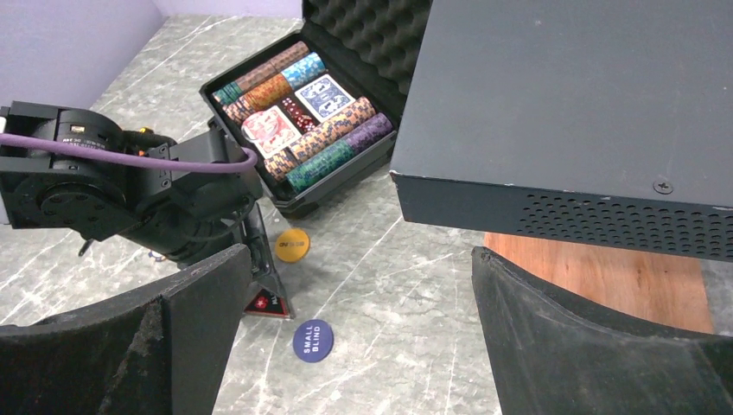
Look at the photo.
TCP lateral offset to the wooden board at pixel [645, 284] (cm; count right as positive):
29.3
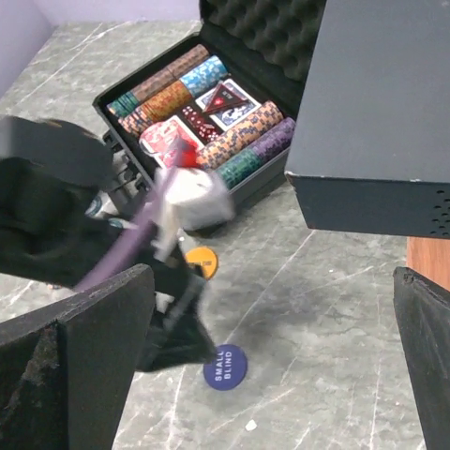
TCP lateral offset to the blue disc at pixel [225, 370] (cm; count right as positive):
-6.0
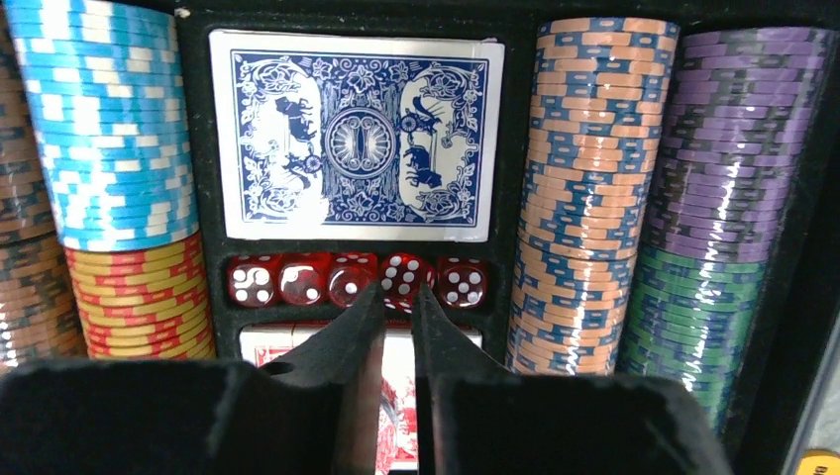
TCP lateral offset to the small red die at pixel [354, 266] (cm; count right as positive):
-1.7
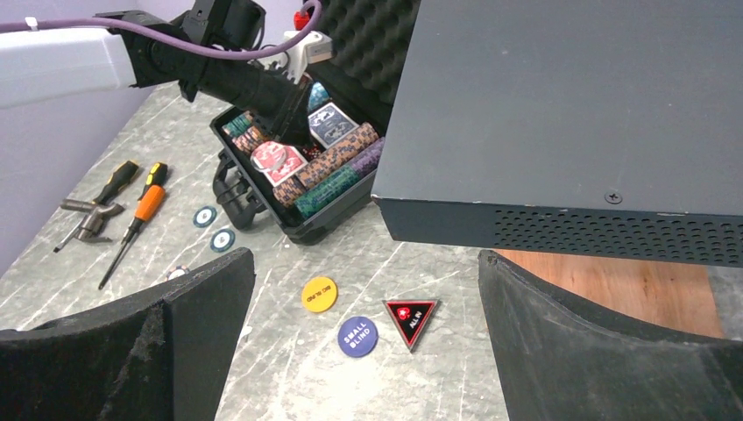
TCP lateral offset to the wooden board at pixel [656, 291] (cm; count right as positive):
29.9
